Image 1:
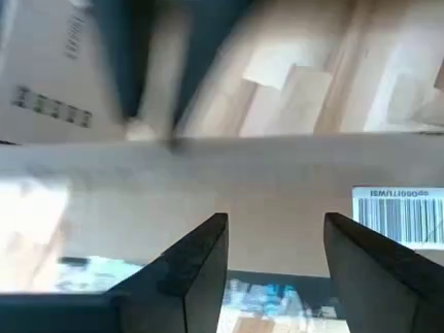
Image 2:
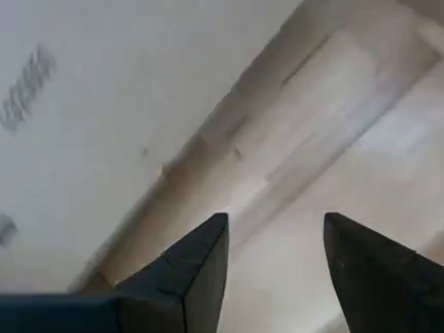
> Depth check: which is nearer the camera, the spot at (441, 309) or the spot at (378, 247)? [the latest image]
the spot at (441, 309)
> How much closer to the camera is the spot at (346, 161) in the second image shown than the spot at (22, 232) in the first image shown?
19.3 cm
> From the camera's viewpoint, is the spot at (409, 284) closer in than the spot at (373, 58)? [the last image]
yes
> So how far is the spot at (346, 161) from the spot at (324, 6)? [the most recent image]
9.3 cm
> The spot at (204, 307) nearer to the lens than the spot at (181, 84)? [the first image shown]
yes
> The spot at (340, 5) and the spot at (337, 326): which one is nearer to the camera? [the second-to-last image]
the spot at (337, 326)
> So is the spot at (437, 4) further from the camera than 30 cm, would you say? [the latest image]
no
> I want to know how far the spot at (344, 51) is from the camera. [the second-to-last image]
32.7 cm
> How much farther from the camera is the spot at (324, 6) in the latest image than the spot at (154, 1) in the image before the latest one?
6.9 cm
